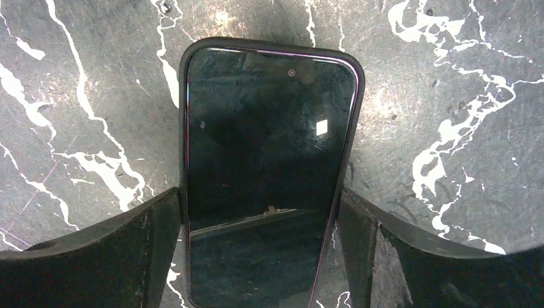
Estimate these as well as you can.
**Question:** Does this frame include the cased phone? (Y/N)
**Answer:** Y

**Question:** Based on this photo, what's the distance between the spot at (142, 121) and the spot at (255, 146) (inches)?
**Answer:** 2.2

